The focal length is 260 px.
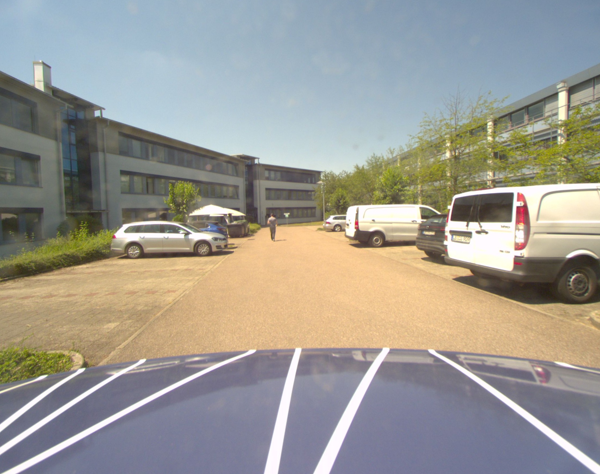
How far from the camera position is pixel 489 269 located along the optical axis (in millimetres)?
4446

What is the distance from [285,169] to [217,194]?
15.4 meters

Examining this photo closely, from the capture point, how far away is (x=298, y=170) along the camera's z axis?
47006mm

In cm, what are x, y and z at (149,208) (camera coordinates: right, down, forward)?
(-1402, -273, 2390)

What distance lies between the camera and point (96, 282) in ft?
23.5

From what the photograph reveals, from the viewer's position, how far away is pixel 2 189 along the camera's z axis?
44.3 ft

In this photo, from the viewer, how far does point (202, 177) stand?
30049 mm

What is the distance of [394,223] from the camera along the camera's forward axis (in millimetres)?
11268

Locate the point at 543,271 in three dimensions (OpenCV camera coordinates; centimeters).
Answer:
(356, 49, 386)

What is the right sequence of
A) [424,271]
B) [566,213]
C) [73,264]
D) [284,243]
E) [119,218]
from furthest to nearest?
[119,218]
[284,243]
[73,264]
[424,271]
[566,213]

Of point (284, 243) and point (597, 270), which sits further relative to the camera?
point (284, 243)

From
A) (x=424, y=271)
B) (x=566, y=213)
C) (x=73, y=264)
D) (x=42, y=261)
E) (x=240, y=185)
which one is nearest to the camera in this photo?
(x=566, y=213)

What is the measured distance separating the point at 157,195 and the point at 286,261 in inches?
812

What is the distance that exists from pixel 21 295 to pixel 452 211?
9.79 meters

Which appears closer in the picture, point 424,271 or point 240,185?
point 424,271

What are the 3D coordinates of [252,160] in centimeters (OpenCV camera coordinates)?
(-766, -1229, 4075)

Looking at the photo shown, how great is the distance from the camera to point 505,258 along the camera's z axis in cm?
415

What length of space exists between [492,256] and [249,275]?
18.8 ft

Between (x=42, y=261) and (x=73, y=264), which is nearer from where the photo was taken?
(x=42, y=261)

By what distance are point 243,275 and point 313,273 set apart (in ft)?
6.66

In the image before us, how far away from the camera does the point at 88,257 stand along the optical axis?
32.4 feet

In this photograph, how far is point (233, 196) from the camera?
3618 centimetres

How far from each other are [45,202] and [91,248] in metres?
10.0
